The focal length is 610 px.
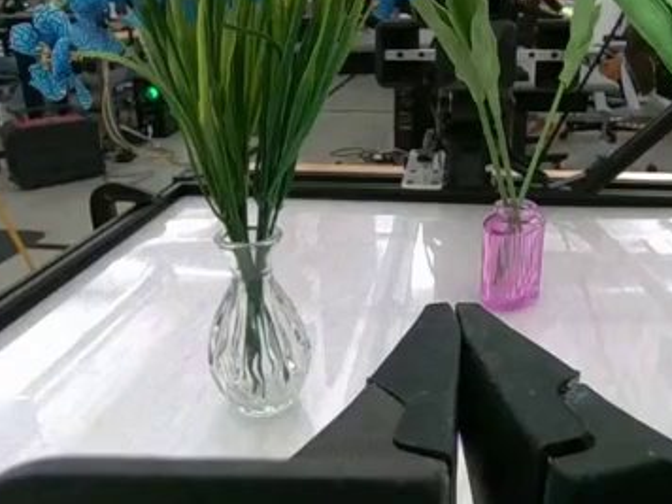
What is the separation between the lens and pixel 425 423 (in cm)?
6.5

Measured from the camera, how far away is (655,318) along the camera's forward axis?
47.0cm

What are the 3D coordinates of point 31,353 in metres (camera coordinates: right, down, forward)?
(-0.221, 0.074, 0.471)

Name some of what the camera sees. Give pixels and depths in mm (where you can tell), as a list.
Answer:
- clear vase [257,335]
- pink vase [508,255]: 479 mm

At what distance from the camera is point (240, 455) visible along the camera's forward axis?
14.03 inches

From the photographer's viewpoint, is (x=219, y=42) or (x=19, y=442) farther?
(x=19, y=442)

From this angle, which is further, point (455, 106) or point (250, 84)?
point (455, 106)

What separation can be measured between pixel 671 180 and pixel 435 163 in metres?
0.308

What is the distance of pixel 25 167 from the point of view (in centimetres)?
375.0

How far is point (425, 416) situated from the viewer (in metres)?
0.067

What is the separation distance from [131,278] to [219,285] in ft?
0.287

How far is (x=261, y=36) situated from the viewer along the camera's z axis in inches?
11.32

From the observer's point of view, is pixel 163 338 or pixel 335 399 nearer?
pixel 335 399

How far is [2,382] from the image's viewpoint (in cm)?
43.9

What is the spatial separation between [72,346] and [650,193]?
64.5cm

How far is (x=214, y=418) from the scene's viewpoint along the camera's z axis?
39.0 cm

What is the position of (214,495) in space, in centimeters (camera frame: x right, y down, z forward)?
(-0.7, 1.4, 3.6)
